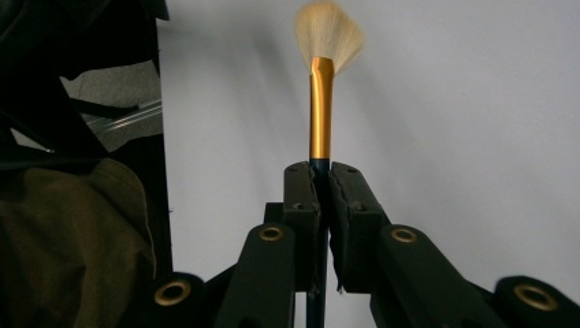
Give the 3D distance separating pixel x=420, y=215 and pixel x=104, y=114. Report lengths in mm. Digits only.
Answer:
1289
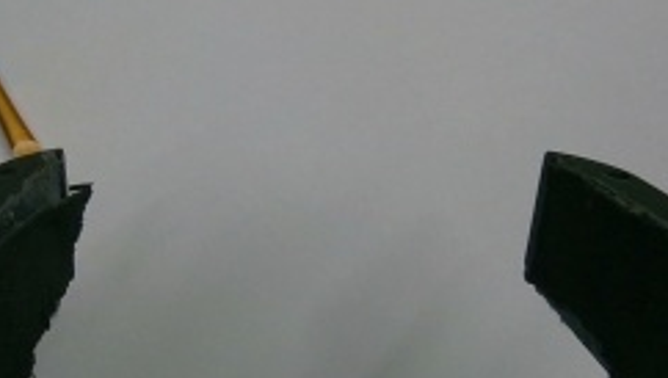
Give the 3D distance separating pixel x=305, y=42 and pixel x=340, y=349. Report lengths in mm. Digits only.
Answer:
129
